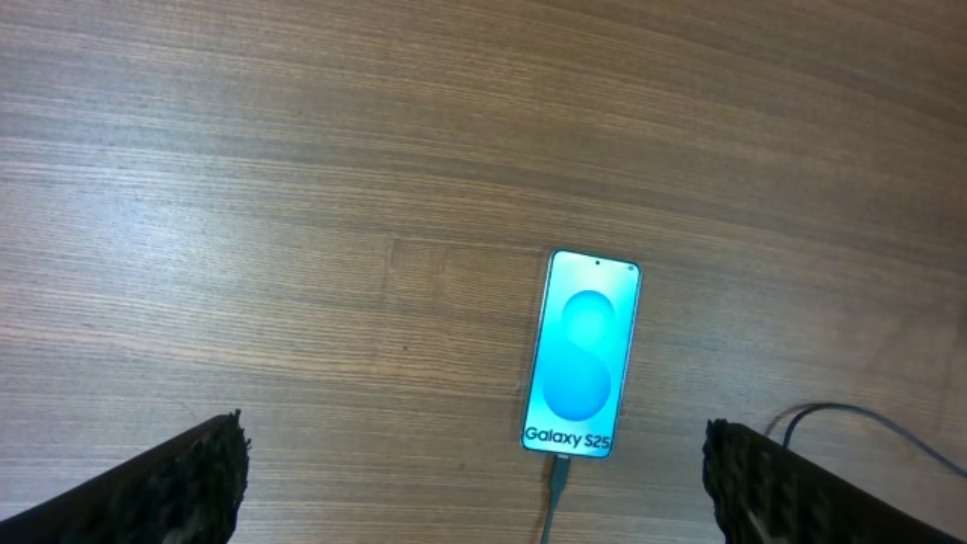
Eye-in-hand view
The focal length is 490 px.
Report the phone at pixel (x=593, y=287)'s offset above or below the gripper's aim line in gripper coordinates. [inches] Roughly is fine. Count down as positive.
4
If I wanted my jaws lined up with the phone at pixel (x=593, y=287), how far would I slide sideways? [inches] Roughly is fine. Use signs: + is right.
3
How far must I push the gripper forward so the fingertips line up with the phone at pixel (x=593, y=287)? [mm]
245
